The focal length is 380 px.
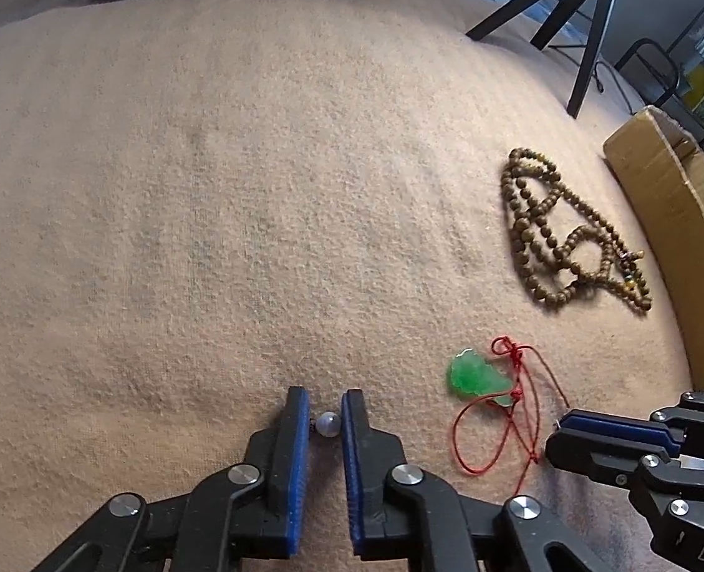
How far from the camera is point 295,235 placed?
0.147 m

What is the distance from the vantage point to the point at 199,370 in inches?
4.54

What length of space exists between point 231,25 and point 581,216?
10.13 inches

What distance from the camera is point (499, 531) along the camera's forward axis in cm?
6.4

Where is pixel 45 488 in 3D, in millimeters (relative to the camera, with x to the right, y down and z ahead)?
(-98, 65, 81)

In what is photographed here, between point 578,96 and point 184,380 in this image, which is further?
point 578,96

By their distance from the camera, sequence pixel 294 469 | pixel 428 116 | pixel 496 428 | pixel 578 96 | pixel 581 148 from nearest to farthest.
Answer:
pixel 294 469 < pixel 496 428 < pixel 428 116 < pixel 581 148 < pixel 578 96

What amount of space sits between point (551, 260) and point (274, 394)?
5.83 inches

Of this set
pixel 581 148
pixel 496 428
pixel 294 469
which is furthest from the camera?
pixel 581 148

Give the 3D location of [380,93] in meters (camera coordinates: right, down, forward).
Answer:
(0.018, -0.111, 0.202)

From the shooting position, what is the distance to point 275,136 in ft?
0.543

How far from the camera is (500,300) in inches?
6.47

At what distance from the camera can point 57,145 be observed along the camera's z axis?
130 millimetres

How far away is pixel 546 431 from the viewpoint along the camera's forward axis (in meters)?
0.144

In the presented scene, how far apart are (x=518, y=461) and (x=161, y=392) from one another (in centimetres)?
13.8

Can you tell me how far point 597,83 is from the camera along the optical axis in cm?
36.6

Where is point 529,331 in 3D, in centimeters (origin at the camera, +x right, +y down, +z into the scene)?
(8.2, 2.0, 16.3)

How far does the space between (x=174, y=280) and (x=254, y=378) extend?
4.5 cm

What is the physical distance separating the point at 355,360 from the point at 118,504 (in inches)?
3.58

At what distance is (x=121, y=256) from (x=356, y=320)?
3.55 inches

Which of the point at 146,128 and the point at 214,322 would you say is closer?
the point at 214,322

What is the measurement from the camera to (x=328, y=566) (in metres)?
0.101

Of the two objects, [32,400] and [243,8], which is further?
[243,8]
